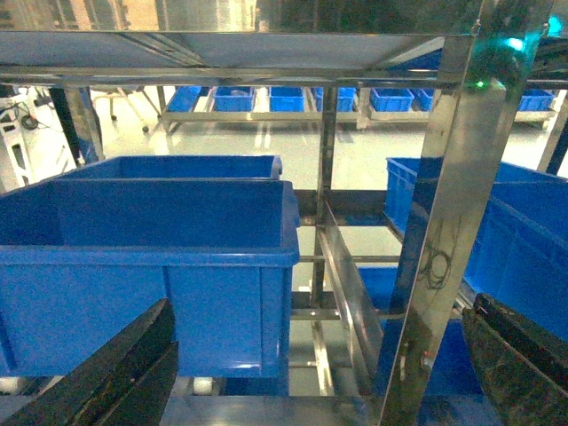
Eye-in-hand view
distance camera the surface at <155, 314>
Give it in inches.
3.6 inches
The surface at <500, 250> is further than the surface at <425, 194> by how much? Give it in inches.
10.8 inches
Give me the range from the camera to the surface at <461, 269>. Give it in inches.
10.7 inches
The surface at <535, 343> closer than the surface at <339, 285>?
yes
I want to know how far the surface at <46, 292> is from the camera. Give it in inches.
15.3 inches
